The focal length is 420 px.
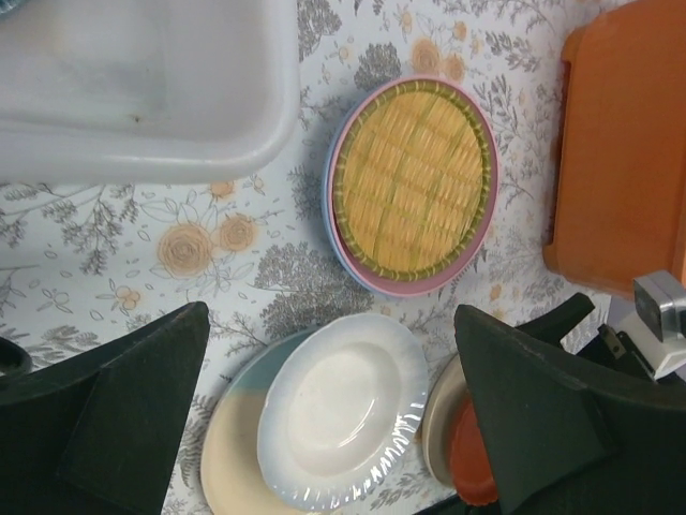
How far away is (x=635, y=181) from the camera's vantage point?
17.94 inches

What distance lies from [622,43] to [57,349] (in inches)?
24.15

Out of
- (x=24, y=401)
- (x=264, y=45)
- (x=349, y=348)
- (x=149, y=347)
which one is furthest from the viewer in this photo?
(x=349, y=348)

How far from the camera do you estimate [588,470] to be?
72 millimetres

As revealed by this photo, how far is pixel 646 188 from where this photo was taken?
0.45 m

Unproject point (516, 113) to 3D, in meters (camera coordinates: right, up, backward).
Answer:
(0.215, 0.175, -0.494)

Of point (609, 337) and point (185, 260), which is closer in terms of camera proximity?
point (185, 260)

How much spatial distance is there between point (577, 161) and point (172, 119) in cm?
47.3

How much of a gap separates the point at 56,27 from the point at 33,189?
96mm

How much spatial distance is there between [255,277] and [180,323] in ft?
0.73

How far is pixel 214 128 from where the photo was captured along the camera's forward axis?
19.9cm

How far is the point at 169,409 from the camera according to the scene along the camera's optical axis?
0.12 meters

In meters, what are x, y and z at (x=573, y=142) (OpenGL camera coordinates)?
(0.297, 0.148, -0.517)

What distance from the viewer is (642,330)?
331 mm

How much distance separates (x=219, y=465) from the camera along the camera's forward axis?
35.5 cm

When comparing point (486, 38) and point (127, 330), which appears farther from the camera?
point (486, 38)

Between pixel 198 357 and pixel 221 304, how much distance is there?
0.20 metres

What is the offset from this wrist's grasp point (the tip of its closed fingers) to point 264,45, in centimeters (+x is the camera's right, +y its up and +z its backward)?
(-3.1, 11.6, -4.0)

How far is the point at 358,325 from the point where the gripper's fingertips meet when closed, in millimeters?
215

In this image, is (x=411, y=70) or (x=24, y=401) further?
(x=411, y=70)

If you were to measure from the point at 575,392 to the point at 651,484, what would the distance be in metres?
0.02

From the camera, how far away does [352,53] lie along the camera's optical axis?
0.36 meters

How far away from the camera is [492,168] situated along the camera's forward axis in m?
0.42

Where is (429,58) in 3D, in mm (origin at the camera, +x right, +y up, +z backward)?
(92, 198, -407)

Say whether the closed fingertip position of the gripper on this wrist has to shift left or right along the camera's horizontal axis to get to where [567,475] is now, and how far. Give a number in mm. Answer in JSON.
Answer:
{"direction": "right", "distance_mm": 45}

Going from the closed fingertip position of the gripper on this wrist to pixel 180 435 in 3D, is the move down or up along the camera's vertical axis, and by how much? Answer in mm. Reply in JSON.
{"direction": "down", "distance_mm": 34}

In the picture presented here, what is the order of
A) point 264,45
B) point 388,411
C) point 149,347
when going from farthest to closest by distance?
1. point 388,411
2. point 264,45
3. point 149,347
